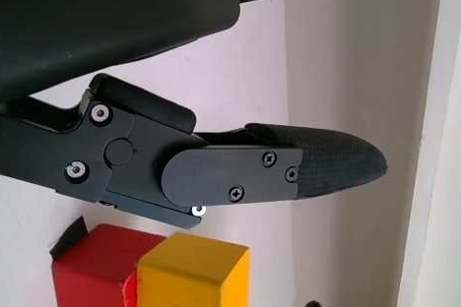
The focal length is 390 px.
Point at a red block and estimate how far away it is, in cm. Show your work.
Position in the image: (96, 273)
Endpoints: (52, 271), (136, 292)
Apparent size = √((136 − 52)² + (292 − 271)²) = 87 px
Actual size ≈ 4.7 cm
Depth = focal length × actual size ÷ apparent size = 390 × 4.7 ÷ 87 = 21.1 cm
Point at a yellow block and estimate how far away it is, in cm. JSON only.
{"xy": [192, 279], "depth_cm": 18.6}
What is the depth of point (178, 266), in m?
0.19
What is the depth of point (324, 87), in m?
0.56
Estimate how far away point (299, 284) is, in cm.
77.8
